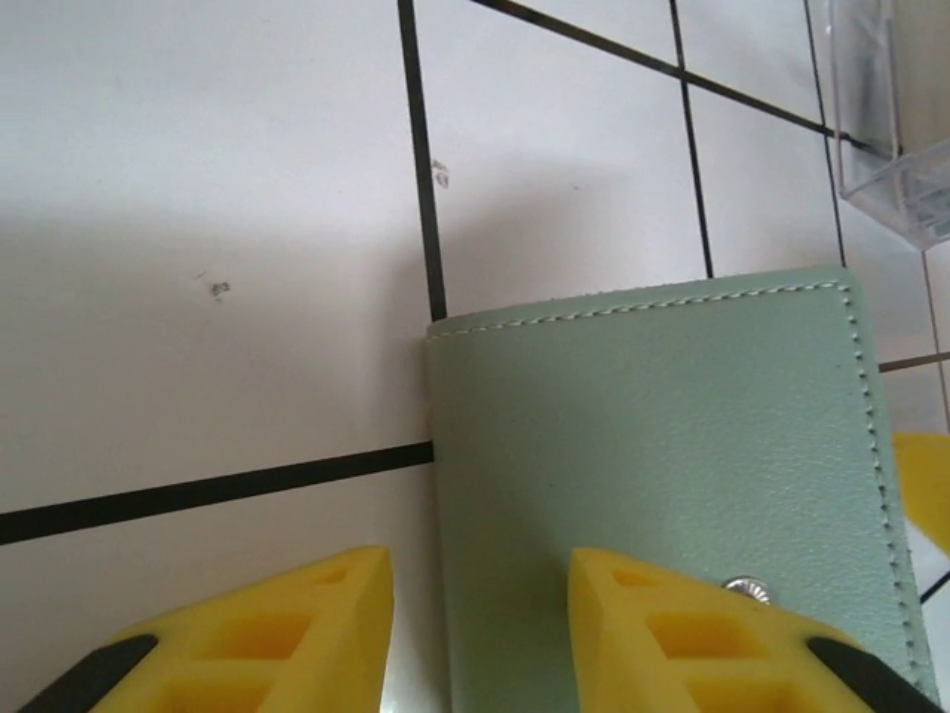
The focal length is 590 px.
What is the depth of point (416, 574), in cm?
10.9
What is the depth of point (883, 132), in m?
0.26
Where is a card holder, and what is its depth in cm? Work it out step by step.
Position in the image: (653, 446)
Opposite edges: (438, 520), (897, 483)
Size in pixels = sqrt((897 - 438)**2 + (520 - 483)**2) = 460 px
Real size ~ 7.5 cm
Distance = focal length * real size / size in pixels = 590 * 7.5 / 460 = 9.6 cm
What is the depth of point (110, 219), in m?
0.09
